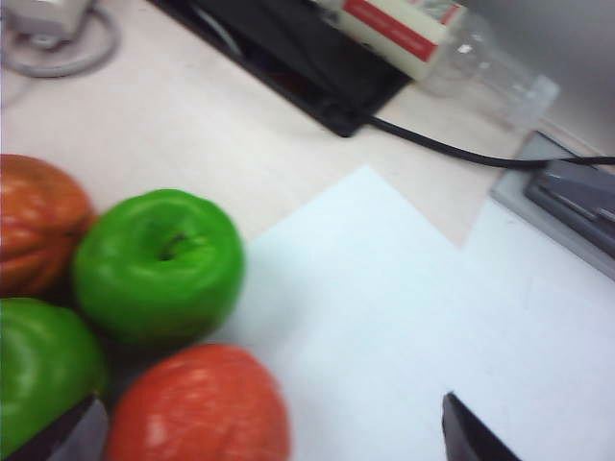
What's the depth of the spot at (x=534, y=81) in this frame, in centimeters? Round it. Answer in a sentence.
The z-distance from the camera to the spot at (x=534, y=81) is 33 cm.
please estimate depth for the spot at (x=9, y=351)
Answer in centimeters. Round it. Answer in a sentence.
The estimated depth of the spot at (x=9, y=351) from the camera is 16 cm.
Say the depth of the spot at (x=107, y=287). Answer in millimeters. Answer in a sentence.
The spot at (x=107, y=287) lies at roughly 188 mm from the camera.
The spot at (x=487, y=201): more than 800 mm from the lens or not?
nope
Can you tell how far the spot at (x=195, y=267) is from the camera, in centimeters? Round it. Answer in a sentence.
From the lens, the spot at (x=195, y=267) is about 20 cm away.
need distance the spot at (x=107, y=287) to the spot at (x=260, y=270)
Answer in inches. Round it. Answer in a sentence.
From the spot at (x=107, y=287) to the spot at (x=260, y=270) it is 4 in.
